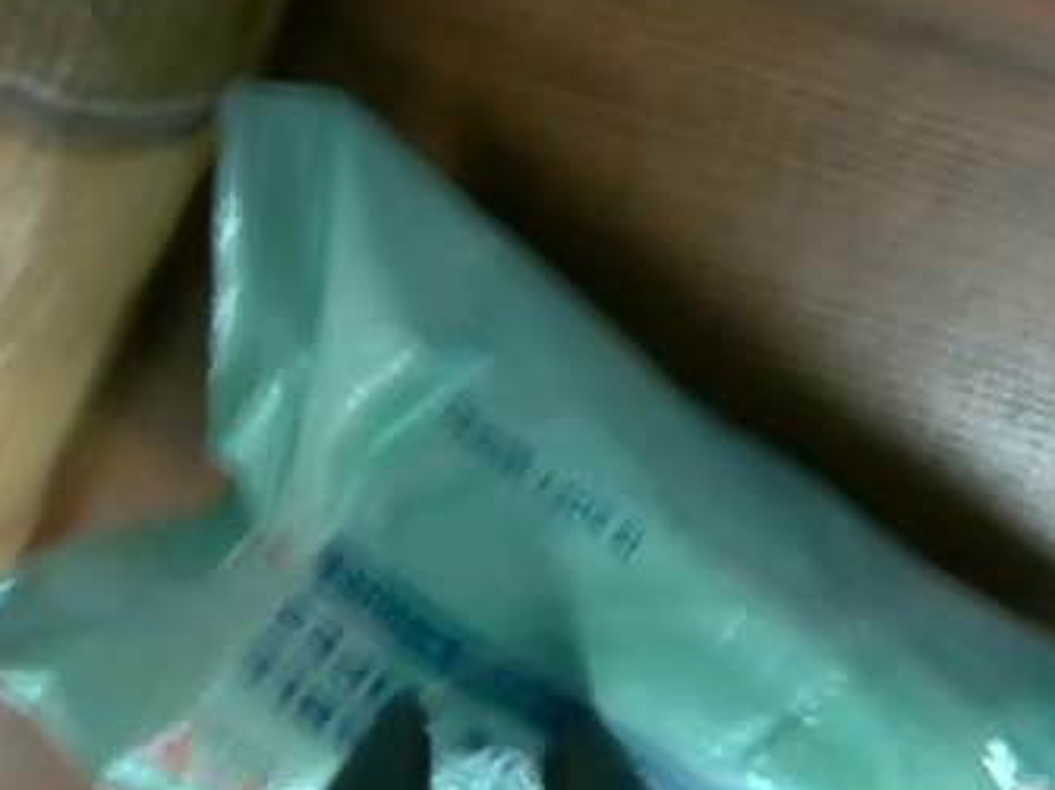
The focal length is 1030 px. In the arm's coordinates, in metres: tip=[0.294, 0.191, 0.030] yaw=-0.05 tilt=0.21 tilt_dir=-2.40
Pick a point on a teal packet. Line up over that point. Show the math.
Teal packet: pixel (587, 539)
Spot straight below the gripper: (487, 731)
Offset right in the picture ≈ 0.008 m
Offset up in the picture ≈ 0.016 m
Picture right, in the arm's axes = (cos(yaw), sin(yaw)) = (cos(-0.05), sin(-0.05)) = (0.999, -0.050)
Picture up, in the arm's axes = (-sin(yaw), cos(yaw)) = (0.050, 0.999)
Move = offset right × picture right + offset up × picture up = 0.008 × (0.999, -0.050) + 0.016 × (0.050, 0.999) = (0.009, 0.016) m
Goal = tip + move = (0.294, 0.191) + (0.009, 0.016) = (0.303, 0.207) m
Length of the move = √(0.009² + 0.016²) = 0.018 m
Lined up already (within 0.02 m)? 0.018 < 0.02, so yes
